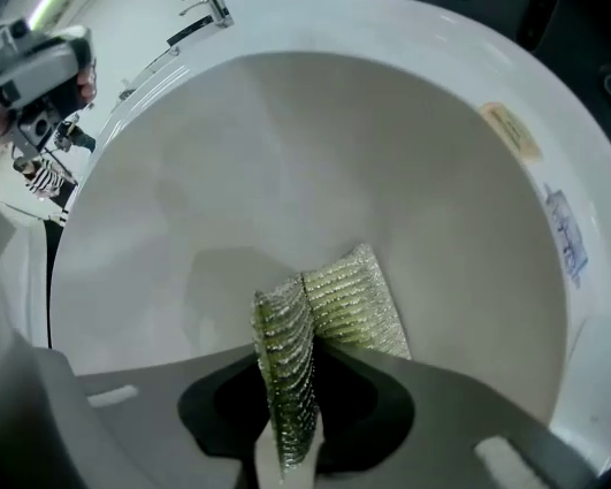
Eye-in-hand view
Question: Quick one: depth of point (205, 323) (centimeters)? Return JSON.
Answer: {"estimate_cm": 10.7}

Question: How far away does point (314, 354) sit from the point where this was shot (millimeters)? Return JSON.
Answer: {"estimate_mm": 87}

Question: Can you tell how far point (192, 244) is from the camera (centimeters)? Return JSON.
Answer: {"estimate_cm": 11.0}

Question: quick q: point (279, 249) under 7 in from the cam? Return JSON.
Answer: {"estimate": true}

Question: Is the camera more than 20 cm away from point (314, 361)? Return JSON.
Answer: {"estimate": false}

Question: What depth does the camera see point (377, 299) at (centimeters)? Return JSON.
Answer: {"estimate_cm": 10.3}

